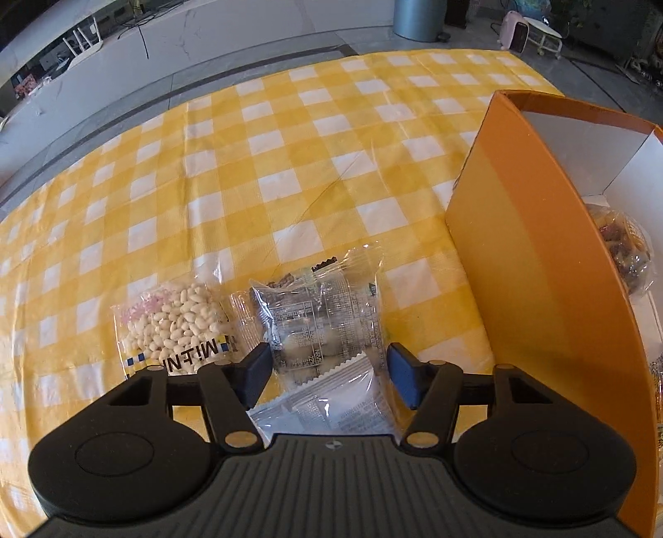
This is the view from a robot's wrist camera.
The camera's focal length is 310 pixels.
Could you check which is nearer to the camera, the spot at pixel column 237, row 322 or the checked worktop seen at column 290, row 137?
The spot at pixel column 237, row 322
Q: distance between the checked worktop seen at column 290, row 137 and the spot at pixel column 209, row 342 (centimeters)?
About 19.2 cm
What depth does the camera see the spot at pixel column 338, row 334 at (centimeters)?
About 14.2 cm
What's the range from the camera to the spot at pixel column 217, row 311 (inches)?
About 6.9 in
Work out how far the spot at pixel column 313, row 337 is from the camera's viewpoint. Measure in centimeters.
About 14.0 cm
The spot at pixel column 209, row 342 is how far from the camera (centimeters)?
About 16.6 cm
